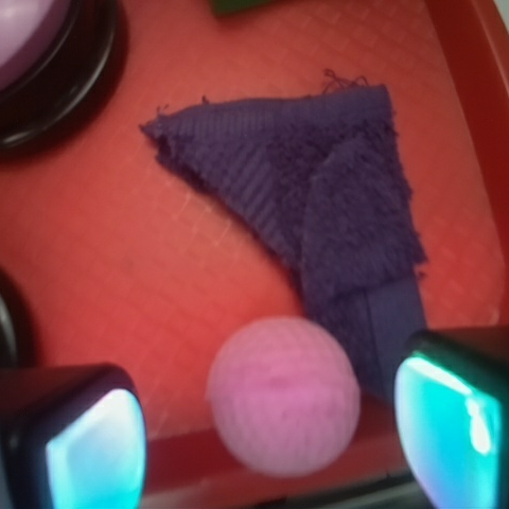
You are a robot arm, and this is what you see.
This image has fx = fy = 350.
required jaw opening for the pink ball at [285, 396]: 3.7 cm
the dark blue cloth at [322, 212] depth from viewpoint: 10.3 cm
the pink ball at [285, 396] distance to camera: 7.9 cm
